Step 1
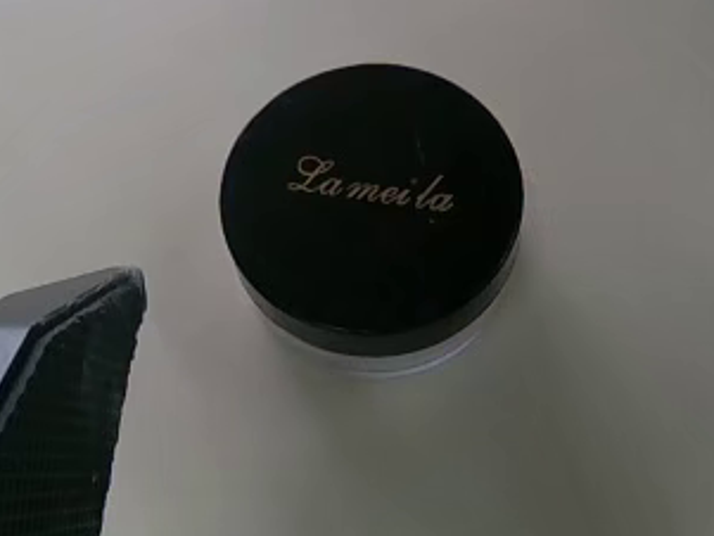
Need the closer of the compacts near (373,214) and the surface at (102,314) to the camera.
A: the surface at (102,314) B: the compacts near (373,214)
A
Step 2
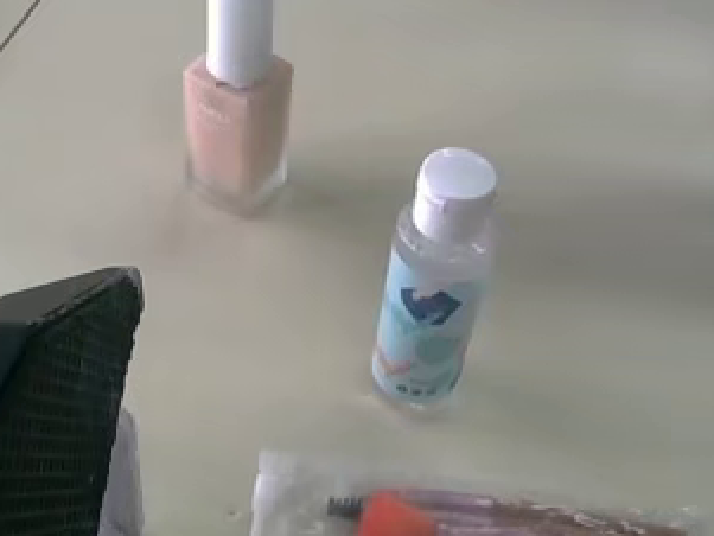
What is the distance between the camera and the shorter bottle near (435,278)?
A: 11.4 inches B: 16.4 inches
A
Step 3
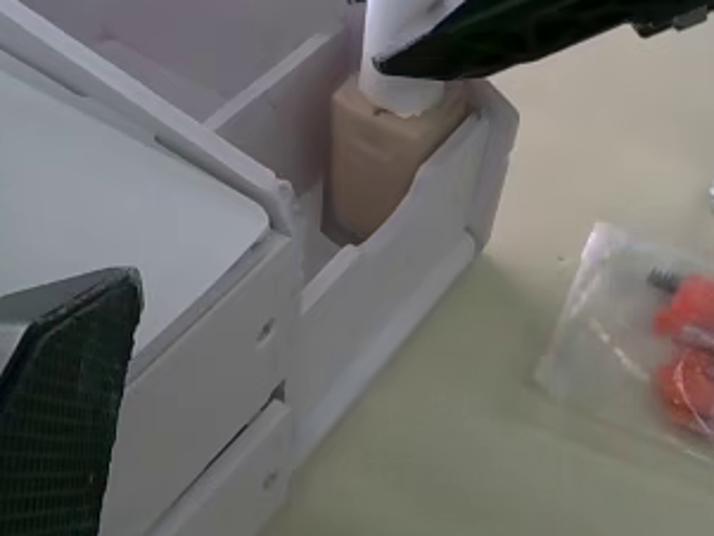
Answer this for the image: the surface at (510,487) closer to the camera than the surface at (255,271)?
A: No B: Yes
A
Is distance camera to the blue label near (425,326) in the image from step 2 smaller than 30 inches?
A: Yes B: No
A
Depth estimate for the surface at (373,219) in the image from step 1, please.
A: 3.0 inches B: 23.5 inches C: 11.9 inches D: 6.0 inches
D
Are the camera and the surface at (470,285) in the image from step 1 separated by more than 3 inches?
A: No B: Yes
B
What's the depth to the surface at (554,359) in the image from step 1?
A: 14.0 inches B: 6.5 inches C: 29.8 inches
B
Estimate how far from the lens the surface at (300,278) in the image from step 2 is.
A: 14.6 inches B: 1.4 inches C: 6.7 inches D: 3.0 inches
A
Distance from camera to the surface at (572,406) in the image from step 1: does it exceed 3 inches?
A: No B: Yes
B
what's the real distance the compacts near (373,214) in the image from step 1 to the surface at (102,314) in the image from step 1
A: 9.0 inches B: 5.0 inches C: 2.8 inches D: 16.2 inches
C
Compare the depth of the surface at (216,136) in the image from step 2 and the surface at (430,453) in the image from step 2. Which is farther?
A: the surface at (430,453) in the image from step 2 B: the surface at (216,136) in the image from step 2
B
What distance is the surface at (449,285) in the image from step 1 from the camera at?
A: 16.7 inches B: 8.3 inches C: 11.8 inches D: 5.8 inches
D
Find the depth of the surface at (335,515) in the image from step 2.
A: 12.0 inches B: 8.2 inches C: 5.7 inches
A
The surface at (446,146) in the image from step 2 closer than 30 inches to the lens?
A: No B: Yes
B
